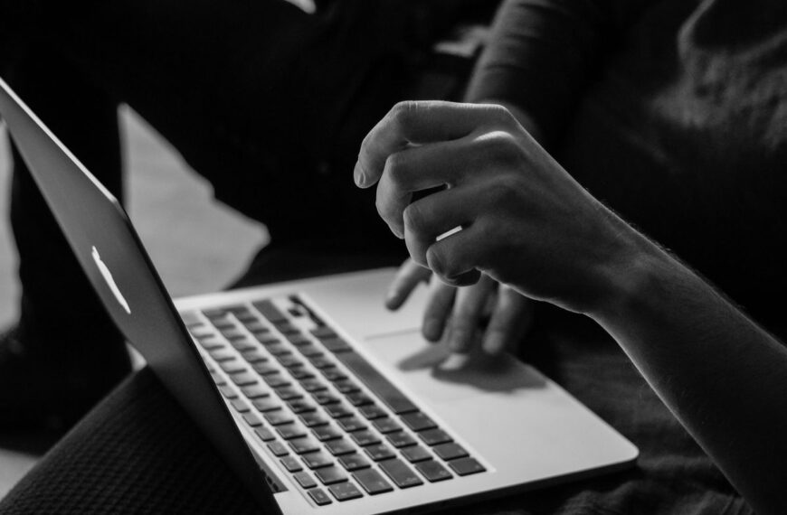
Prompt: Give me the depth of the laptop keyboard.
Response: 1.004 meters

Prompt: Which is the more distant of the spot at pixel (463, 61) and the keyboard key @ (376, 383)?
Response: The spot at pixel (463, 61)

Prompt: Tell me which of the laptop trackpad and the spot at pixel (533, 169) sits nearer to the lens.
Response: The spot at pixel (533, 169)

